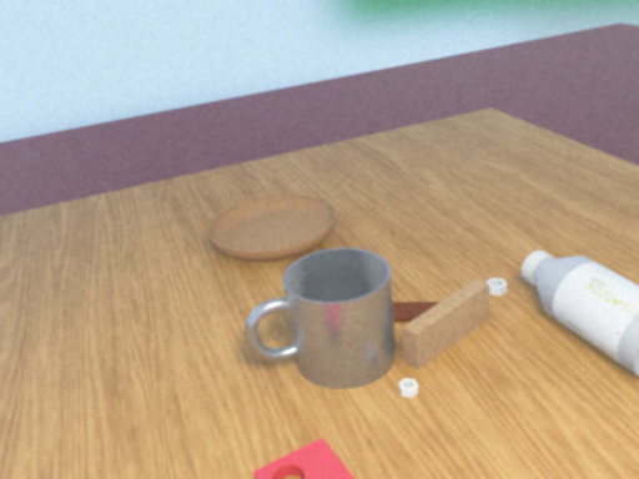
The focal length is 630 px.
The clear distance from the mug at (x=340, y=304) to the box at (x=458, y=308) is 8 mm.
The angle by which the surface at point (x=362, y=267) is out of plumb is 0°.
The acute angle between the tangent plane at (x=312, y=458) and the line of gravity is 90°.
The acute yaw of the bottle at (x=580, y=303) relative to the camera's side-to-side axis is 67°.
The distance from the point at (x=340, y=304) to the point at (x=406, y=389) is 84 mm.
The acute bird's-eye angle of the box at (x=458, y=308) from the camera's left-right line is 41°.
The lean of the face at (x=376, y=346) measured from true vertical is 0°.
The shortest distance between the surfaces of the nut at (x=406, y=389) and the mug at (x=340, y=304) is 20 mm.
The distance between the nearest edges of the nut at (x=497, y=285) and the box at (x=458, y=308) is 33 mm.
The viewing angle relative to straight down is 63°.
